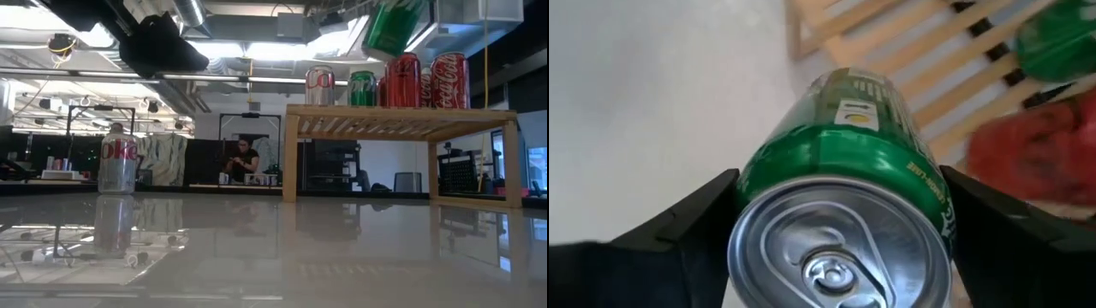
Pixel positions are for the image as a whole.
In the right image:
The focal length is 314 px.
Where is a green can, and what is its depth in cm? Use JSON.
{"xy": [842, 186], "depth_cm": 7.2}
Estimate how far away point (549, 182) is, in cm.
40.6
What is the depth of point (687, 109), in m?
0.427
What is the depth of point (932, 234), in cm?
7.3
